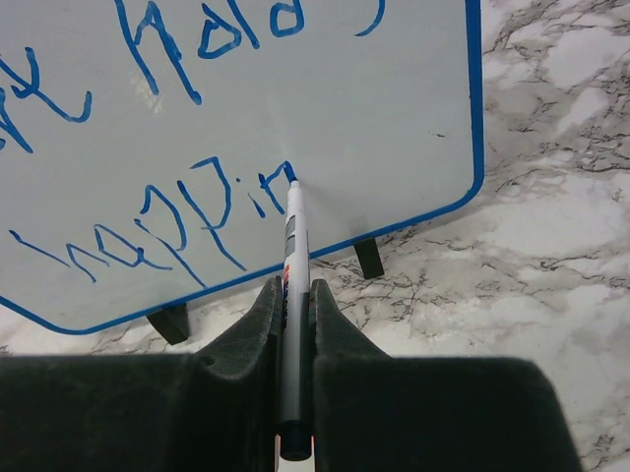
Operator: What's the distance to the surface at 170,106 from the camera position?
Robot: Roughly 16.0 cm.
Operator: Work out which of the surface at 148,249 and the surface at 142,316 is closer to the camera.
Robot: The surface at 148,249.
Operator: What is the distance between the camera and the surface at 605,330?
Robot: Roughly 21.3 cm.
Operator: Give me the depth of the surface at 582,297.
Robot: Roughly 22.1 cm.
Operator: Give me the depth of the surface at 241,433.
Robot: Roughly 6.1 cm.
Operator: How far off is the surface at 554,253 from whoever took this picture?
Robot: Roughly 23.1 cm.
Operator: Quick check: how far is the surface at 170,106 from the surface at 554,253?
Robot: Roughly 22.6 cm.
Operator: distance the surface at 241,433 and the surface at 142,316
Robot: Roughly 23.5 cm.
